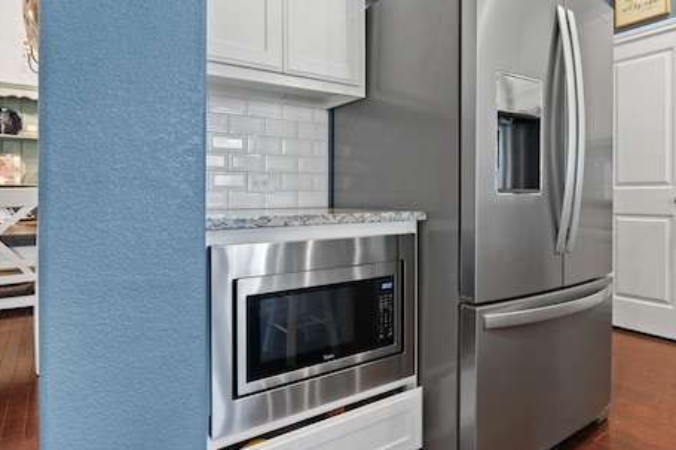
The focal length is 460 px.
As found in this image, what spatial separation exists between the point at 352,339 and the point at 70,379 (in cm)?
90

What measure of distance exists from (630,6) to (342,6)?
255cm

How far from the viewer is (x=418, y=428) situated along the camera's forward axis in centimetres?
162

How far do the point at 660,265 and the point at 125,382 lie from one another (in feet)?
11.2

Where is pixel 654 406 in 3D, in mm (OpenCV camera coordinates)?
(1513, 864, 2116)

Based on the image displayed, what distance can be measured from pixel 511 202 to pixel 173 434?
3.87ft

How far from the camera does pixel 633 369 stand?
2579 mm

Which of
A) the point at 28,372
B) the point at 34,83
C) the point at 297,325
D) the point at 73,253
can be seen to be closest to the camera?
the point at 73,253

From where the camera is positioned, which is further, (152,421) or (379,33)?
(379,33)

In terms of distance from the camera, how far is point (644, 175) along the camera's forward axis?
122 inches

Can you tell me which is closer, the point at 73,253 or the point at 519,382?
the point at 73,253

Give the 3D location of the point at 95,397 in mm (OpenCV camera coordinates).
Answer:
(-397, 283, 797)

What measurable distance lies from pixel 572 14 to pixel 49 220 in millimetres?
1795

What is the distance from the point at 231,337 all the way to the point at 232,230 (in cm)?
29

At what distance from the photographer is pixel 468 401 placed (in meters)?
1.48

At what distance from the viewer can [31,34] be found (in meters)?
1.87

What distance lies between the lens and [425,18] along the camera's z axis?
5.23 ft

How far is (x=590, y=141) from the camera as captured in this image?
1771mm

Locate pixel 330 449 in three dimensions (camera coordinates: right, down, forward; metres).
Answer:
(-0.02, 0.68, 1.43)

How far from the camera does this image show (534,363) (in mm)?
1600

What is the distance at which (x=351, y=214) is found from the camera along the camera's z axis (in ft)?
4.80

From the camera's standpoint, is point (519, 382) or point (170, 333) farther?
point (519, 382)

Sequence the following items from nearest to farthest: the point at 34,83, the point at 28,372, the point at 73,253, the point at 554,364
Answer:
the point at 73,253, the point at 554,364, the point at 28,372, the point at 34,83
